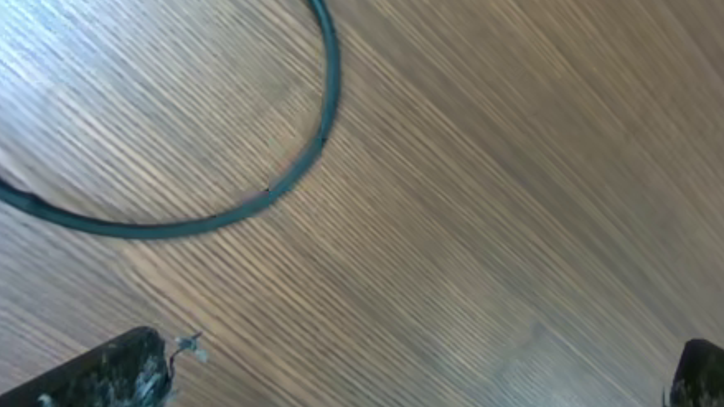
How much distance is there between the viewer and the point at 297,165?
22.5 cm

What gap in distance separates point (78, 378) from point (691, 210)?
12.25 inches

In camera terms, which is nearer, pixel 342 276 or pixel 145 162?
pixel 145 162

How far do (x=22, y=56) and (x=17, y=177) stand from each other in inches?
1.66

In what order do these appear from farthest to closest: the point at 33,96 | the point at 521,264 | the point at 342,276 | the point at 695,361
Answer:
1. the point at 521,264
2. the point at 342,276
3. the point at 33,96
4. the point at 695,361

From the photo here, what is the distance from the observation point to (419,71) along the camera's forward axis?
239mm

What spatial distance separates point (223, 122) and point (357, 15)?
0.07m

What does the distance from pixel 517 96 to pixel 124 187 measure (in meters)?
0.17

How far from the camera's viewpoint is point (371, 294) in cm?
23.8

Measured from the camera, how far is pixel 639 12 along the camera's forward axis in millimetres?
271

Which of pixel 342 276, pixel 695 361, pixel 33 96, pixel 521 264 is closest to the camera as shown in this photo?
pixel 695 361

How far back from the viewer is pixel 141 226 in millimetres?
211

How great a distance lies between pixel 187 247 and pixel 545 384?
0.18 meters

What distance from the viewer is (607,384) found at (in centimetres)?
27.8

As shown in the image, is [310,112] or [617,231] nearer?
[310,112]

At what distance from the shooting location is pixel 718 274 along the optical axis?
0.976ft

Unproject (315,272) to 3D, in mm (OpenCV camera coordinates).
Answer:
(-18, 29, 231)

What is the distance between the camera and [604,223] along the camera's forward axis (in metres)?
0.27

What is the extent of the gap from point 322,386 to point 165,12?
6.43 inches

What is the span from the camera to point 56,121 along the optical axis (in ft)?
0.66

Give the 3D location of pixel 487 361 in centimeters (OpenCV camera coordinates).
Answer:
(6.1, 7.6, 25.7)

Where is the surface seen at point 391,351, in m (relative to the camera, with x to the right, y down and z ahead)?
(0.014, 0.066, 0.243)

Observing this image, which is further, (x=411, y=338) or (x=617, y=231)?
(x=617, y=231)
